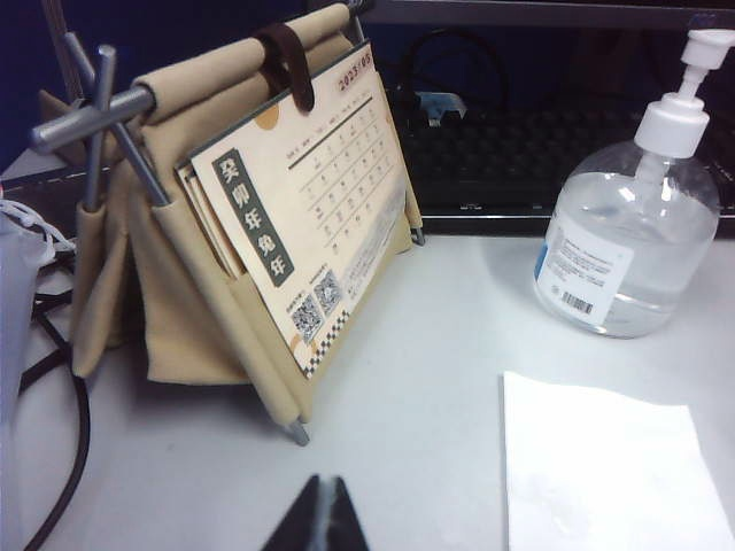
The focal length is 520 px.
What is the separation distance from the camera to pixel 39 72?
0.436m

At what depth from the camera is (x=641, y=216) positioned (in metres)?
0.281

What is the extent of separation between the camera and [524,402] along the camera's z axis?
27.4 cm

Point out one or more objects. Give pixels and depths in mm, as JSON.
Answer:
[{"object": "desk", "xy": [436, 346], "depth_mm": 304}]

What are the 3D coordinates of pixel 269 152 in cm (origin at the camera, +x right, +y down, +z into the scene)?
(-4.8, -5.5, 23.2)

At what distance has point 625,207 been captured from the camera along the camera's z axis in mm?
286

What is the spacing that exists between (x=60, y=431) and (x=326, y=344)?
0.131 meters

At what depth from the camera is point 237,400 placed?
266 mm

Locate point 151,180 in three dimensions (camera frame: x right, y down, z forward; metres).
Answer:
(-0.079, -0.033, 0.182)

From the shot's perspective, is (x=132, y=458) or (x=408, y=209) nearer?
(x=132, y=458)

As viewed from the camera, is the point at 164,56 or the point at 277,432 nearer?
the point at 277,432

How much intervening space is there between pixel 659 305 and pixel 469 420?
139 millimetres

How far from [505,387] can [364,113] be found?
6.91 inches

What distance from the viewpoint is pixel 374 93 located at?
0.319 metres

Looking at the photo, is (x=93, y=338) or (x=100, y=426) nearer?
(x=93, y=338)

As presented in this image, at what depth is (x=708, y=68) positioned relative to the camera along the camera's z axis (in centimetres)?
25.5

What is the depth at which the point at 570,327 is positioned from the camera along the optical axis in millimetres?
324

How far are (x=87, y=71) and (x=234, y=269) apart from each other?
8.5 cm
